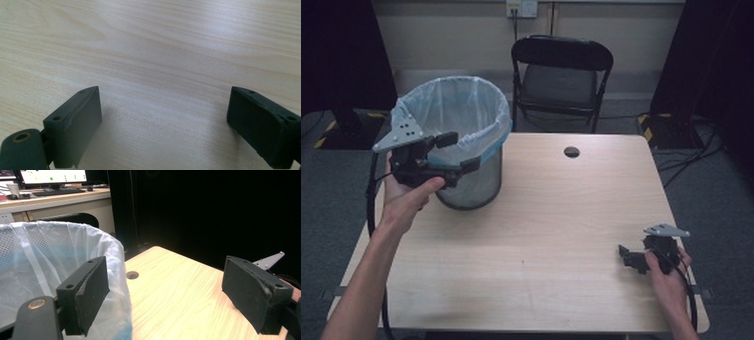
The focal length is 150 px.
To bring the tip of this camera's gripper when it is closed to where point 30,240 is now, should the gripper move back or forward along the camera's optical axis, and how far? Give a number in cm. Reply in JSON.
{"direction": "forward", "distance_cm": 13.2}

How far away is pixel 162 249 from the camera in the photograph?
2.467 feet

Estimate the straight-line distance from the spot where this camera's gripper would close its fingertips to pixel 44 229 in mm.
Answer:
233

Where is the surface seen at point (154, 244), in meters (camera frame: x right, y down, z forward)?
(0.052, -0.120, 1.727)

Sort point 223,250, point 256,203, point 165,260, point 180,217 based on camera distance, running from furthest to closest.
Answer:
point 180,217 → point 223,250 → point 256,203 → point 165,260

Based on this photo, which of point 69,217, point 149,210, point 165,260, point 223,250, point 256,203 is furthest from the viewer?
point 149,210

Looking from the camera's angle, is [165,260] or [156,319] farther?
[165,260]

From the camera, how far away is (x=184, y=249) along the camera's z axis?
1.512m

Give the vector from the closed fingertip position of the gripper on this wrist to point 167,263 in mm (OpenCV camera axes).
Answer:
(65, 29, 532)

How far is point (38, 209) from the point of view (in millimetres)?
1186

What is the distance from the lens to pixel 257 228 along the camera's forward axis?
106.9cm

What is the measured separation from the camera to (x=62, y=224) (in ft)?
0.820

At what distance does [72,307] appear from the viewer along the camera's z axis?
64 millimetres

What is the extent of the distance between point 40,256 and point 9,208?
1.123 m

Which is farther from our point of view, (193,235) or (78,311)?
(193,235)

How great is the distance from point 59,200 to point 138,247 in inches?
35.13

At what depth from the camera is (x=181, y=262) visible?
652 mm

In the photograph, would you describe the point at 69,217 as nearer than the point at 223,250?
Yes

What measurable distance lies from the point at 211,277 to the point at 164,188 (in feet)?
3.574

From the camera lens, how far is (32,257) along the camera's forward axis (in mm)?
255

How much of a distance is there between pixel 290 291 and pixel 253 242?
1.270m

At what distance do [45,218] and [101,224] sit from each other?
3.427ft

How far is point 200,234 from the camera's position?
1362 mm

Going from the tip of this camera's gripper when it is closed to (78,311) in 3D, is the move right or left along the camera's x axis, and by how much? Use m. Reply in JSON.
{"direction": "left", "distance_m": 0.041}

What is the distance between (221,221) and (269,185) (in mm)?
360

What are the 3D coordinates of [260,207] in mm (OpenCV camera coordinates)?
(737, -318, 1016)

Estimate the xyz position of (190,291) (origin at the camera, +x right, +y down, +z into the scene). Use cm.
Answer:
(13.4, 12.1, 50.3)
